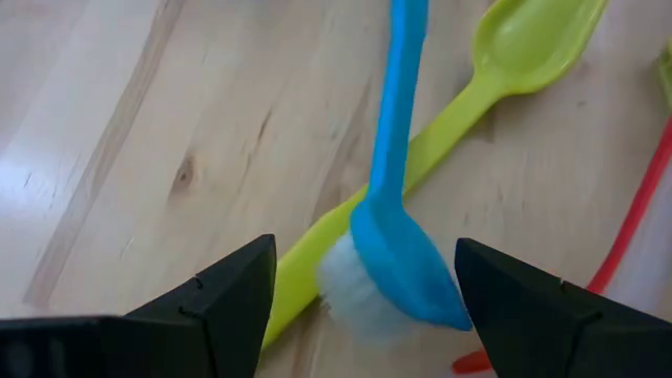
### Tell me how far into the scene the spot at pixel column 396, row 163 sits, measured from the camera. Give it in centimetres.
12.1

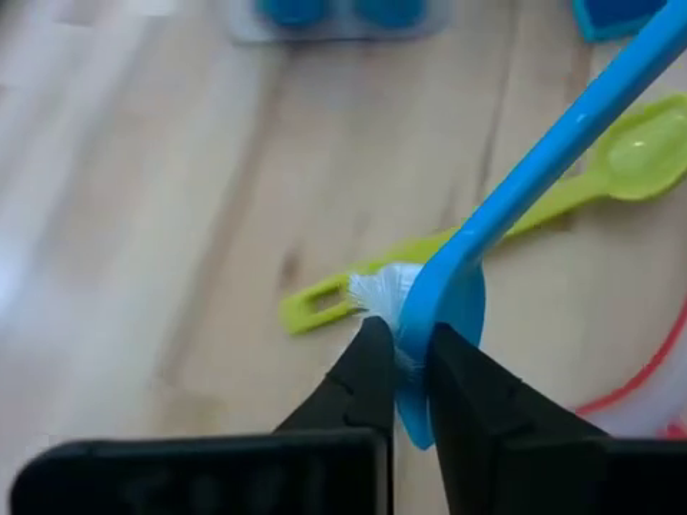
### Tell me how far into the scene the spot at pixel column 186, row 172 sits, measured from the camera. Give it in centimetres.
27.1

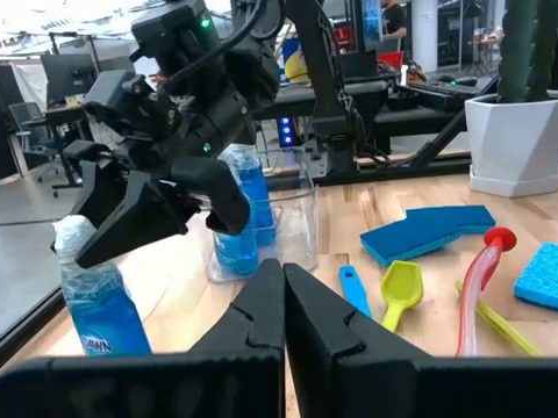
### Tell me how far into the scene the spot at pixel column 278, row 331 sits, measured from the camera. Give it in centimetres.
6.6

